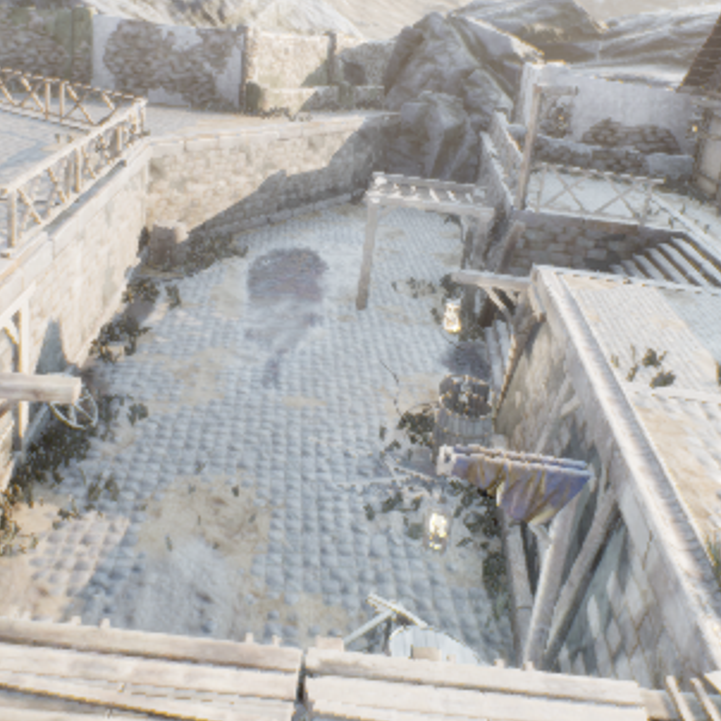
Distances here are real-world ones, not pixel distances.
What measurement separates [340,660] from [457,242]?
23.0m

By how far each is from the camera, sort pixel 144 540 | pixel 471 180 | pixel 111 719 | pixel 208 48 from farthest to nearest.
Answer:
pixel 471 180
pixel 208 48
pixel 144 540
pixel 111 719

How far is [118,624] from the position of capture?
9927 mm

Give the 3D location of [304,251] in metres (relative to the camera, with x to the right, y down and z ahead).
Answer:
(-1.77, -3.57, 23.92)

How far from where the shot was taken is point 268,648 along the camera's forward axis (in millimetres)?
5086

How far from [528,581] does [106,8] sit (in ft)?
90.0

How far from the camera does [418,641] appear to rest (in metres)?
7.76

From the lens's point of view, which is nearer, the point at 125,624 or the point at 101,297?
the point at 125,624

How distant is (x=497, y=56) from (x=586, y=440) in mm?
26448

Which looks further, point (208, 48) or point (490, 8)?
point (490, 8)

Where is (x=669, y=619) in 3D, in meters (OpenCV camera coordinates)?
(2.46, 1.97, 6.56)

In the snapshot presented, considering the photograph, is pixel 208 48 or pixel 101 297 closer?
pixel 101 297

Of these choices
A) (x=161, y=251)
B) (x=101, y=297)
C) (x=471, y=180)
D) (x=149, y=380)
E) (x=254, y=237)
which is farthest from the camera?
(x=471, y=180)

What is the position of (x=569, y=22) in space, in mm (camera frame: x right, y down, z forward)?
(10969, -17726, 37450)

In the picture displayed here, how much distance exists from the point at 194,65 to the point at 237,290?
11.9 metres

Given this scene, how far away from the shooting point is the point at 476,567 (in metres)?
11.6

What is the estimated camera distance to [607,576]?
846 cm

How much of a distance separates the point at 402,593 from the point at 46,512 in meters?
5.19

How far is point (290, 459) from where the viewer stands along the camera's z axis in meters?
13.5

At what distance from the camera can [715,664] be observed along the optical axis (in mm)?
5719

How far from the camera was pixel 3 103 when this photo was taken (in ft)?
74.1

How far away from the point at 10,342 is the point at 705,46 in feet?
64.5

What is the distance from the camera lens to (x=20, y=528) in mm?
10882
